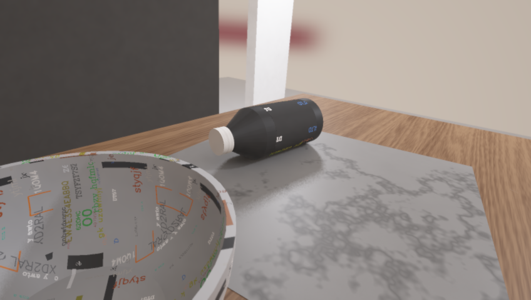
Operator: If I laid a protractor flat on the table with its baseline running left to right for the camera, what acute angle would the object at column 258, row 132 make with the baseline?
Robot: 43°.
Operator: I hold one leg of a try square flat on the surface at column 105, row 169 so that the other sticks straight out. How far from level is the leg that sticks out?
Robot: 6°.
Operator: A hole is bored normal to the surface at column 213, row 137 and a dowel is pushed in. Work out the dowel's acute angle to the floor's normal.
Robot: 90°.
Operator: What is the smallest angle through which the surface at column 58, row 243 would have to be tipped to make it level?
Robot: 50°.
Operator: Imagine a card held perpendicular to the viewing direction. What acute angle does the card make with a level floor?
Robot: 67°.
